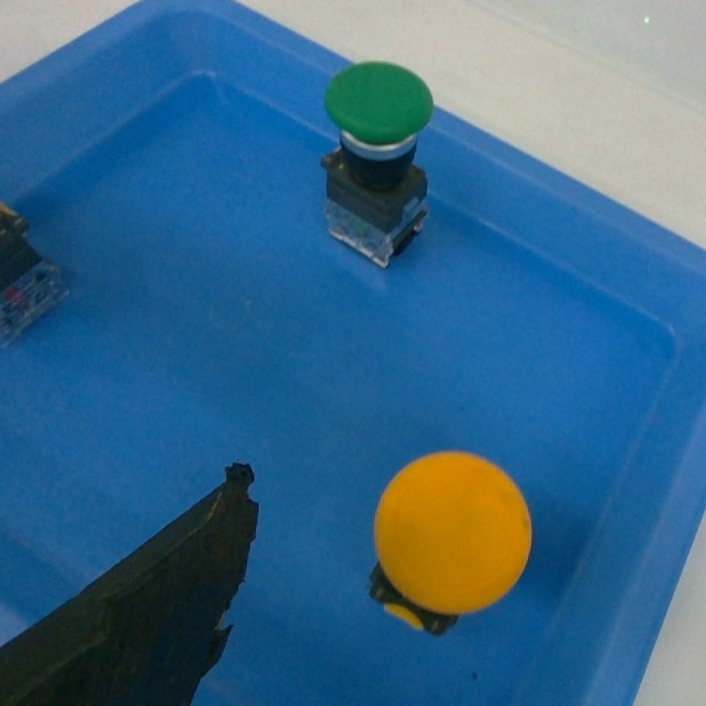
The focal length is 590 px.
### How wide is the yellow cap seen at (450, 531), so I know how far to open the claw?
about 3.7 centimetres

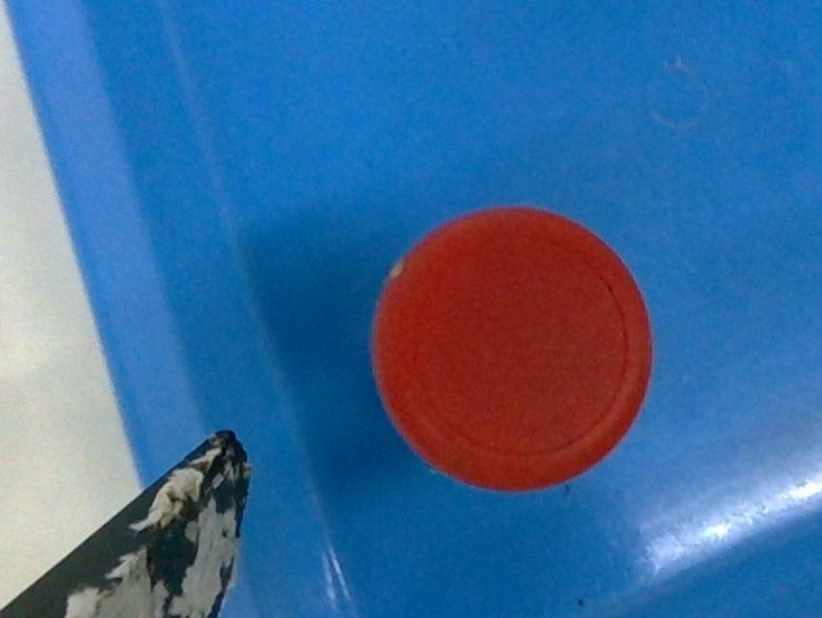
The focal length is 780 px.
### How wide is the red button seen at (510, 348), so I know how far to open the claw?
about 3.8 centimetres

